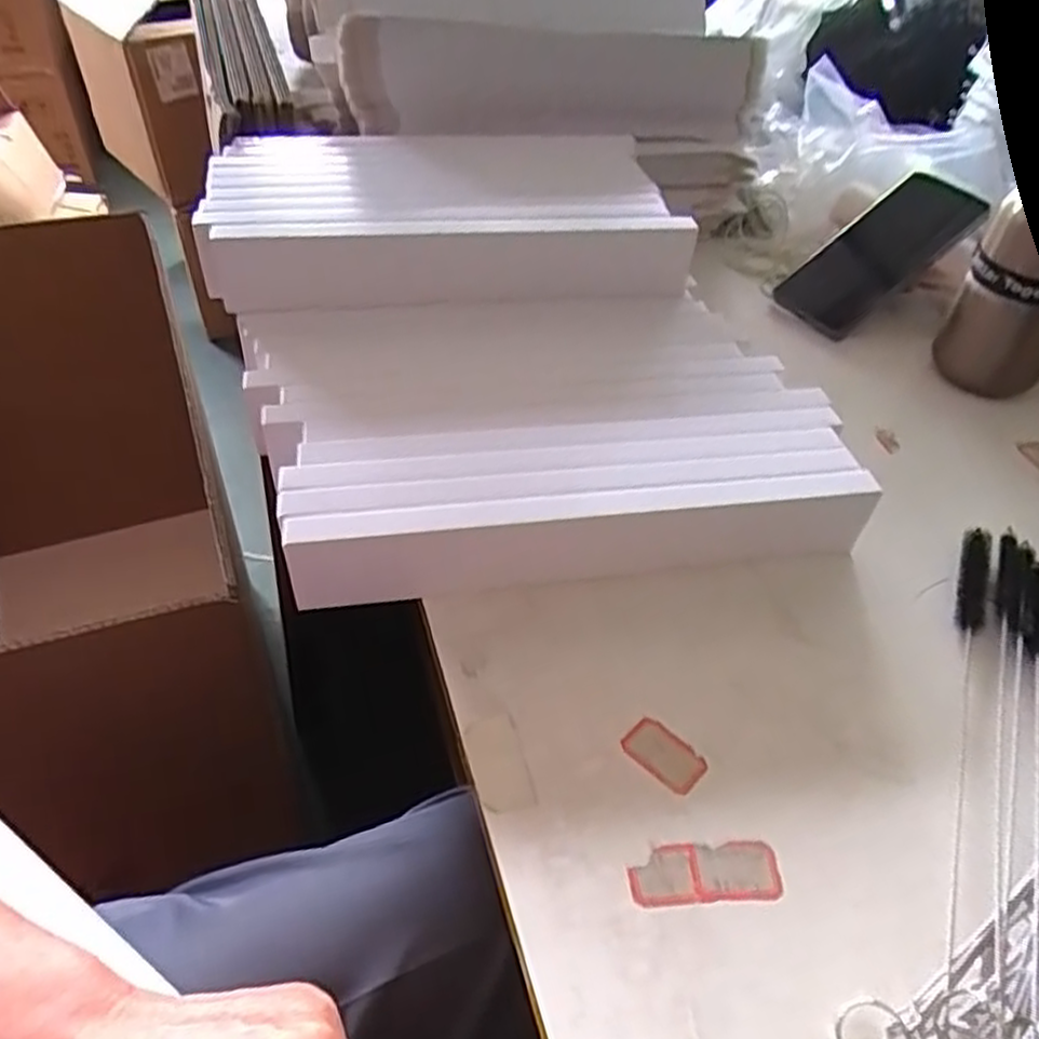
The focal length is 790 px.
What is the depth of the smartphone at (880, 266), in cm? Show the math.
Opposite edges: (800, 320), (958, 185)
Actual span across the line of sight ≈ 16.8 cm
Span in the image = √((958 − 800)² + (320 − 185)²) = 208 px
Depth = focal length × actual span / span in the image = 790 × 16.8 / 208 = 63.8 cm
